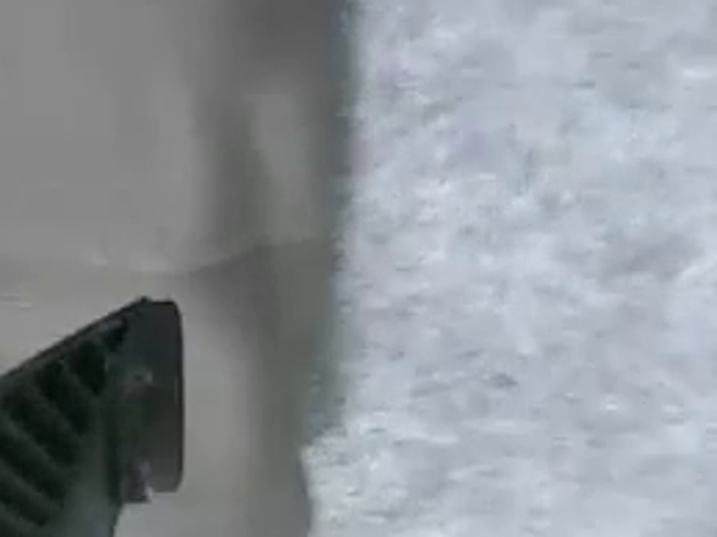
(1) Camera-to-point at (643, 239) range? A rough figure will do. Tell me briefly.
Solution: Estimated at 7 inches.
(2) How far would I have to move to get from the point at (483, 305) to the point at (643, 239) in a straight line? A rough figure will do. Tell me briefly.
Solution: 1 inch
(3) I need to know: is the point at (496, 303) over 4.2 inches from the camera?
Solution: Yep
(4) does the point at (244, 433) sit closer to the lens than the point at (6, 26) does
Solution: Nope
(5) I want to know how far the point at (649, 361) is from the camera. A rough figure will do. Answer in a sentence.
Solution: That's 8 inches.
(6) What's the depth of the point at (607, 297) in this frame? A rough figure will do. Tell me briefly.
Solution: Looks like 7 inches.
(7) Using depth, how far is the point at (244, 433) from the point at (6, 26)? A rough figure will do. Tell me briefly.
Solution: About 3 inches.
